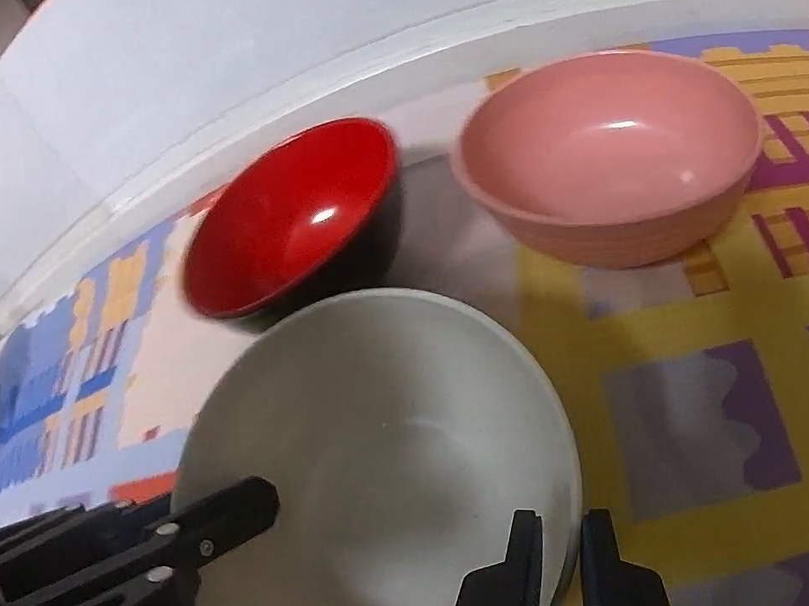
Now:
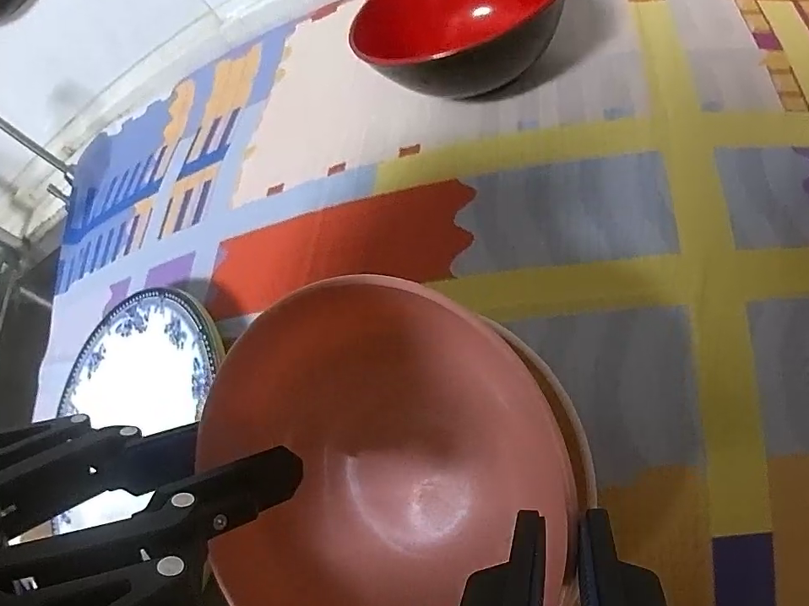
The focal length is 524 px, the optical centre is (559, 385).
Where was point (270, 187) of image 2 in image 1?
[147, 431]
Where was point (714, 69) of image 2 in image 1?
hidden
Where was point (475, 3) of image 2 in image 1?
[314, 207]
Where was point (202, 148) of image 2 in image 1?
[96, 364]
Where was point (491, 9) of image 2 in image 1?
[331, 211]
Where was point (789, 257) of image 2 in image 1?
[706, 520]
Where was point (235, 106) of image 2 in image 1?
[123, 318]
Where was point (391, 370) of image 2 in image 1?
out of view
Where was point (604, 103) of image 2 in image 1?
hidden
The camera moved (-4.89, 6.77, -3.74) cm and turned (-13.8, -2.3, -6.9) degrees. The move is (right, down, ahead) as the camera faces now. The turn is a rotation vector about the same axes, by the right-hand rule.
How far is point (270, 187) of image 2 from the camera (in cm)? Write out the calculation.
Match in image 1: (147, 431)
Lens distortion: too large to triangulate
Depth ≈ 28.7 cm
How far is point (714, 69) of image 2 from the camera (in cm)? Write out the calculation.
Match in image 1: hidden, so can't triangulate
Depth ≈ 24.8 cm
